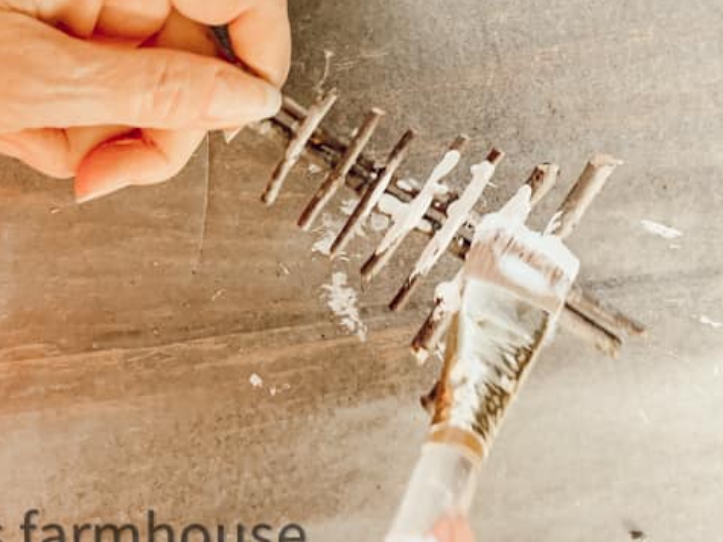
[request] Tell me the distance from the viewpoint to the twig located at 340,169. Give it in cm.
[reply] 46 centimeters
